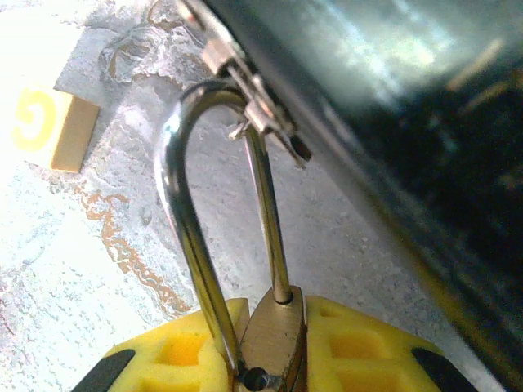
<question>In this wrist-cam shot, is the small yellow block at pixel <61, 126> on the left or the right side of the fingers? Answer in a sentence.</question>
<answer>To line up with the small yellow block at pixel <61, 126>, the gripper must shift left.</answer>
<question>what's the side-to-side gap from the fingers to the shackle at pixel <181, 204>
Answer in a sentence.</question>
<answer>The horizontal offset in the image from the tool tip to the shackle at pixel <181, 204> is 1.4 cm to the left.</answer>
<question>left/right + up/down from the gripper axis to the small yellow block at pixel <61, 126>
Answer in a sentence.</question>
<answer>The gripper should go 8.0 cm to the left and 4.3 cm up.</answer>
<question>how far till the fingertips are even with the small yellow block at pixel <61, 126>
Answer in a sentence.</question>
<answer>Along the gripper's pointing direction, the small yellow block at pixel <61, 126> lies ahead of the fingertips by 5.2 cm.</answer>
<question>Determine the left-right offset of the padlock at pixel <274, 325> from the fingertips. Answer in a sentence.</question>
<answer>To be in line with the padlock at pixel <274, 325>, the fingertips should slide 0.1 cm to the right.</answer>
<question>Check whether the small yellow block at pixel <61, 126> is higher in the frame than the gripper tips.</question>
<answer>Yes.</answer>
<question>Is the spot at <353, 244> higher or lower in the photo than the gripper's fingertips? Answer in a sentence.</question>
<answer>In the photo, the spot at <353, 244> appears higher than the gripper's fingertips.</answer>
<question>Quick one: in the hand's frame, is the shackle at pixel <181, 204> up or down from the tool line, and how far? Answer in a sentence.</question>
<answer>To line the gripper up with the shackle at pixel <181, 204> in its own frame, it must move 5.0 cm up.</answer>
